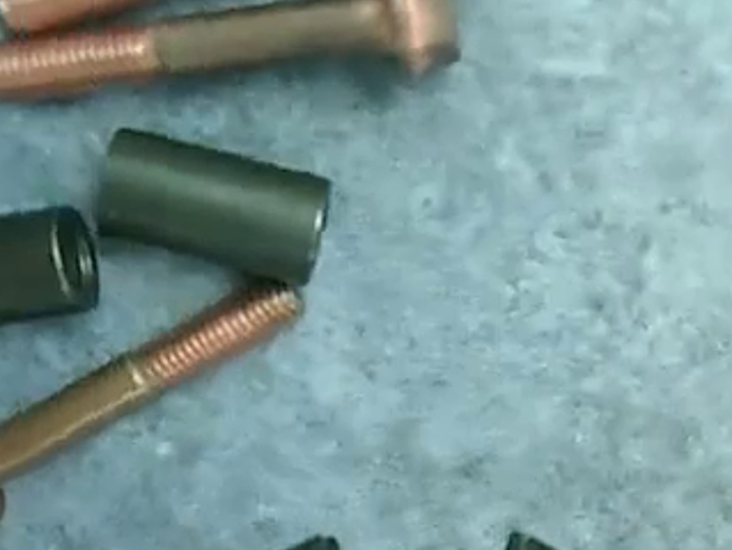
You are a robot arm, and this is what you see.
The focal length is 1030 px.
The z-distance from the camera to the lone bolt near column 92, row 413 is 17.8 centimeters.
The 3D distance between the lone bolt near column 92, row 413 and the tilted sleeve near column 216, row 202 comes to 4.5 centimeters.
The tilted sleeve near column 216, row 202 has a depth from the camera of 16.2 centimeters.
The Euclidean distance from the spot at pixel column 517, row 321 to the spot at pixel column 118, row 280 measures 6.9 centimeters.
In the real scene, the spot at pixel column 269, row 147 and the spot at pixel column 717, row 454 are separated by 9.8 centimeters, point to point.
The spot at pixel column 118, row 280 has a depth from the camera of 18.0 centimeters.
The spot at pixel column 698, row 108 appears at a camera distance of 17.2 centimeters.
